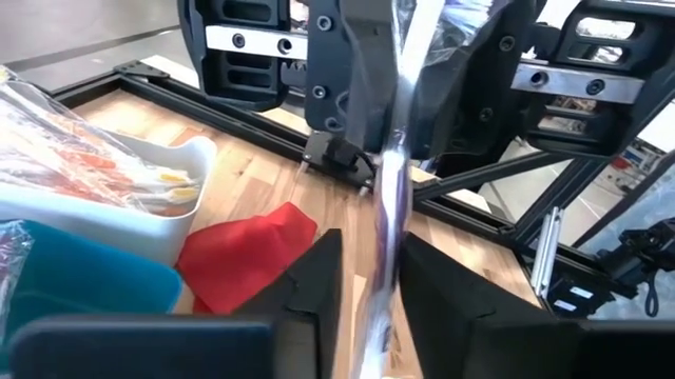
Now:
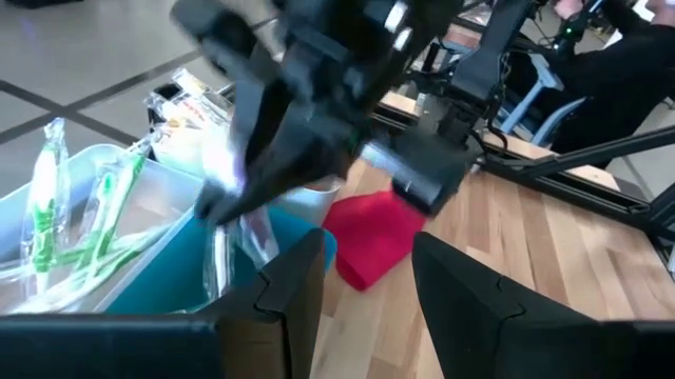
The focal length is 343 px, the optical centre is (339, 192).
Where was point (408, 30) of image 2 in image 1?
moved
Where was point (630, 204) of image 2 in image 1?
[499, 225]
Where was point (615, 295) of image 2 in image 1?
hidden
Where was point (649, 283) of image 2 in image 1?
hidden
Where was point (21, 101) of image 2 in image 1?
out of view
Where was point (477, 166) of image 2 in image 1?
[365, 189]
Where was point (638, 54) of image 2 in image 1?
hidden
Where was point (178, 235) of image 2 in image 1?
out of view
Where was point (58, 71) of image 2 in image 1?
out of view
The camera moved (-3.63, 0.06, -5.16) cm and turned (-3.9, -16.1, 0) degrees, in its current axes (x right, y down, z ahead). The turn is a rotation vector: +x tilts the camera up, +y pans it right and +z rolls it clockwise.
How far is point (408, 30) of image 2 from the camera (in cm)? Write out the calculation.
Match in image 1: it moved, so can't triangulate
Estimated depth ≈ 17.9 cm
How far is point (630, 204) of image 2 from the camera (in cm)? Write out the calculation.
Match in image 1: (499, 225)
Lens distortion: small
Corrected for the turn = (499, 225) rotated by (3.9, 16.1, 0) degrees = (637, 206)
Shift in x = 637 - 630 = 7 px, too small to triangulate
Estimated depth ≈ 58.8 cm
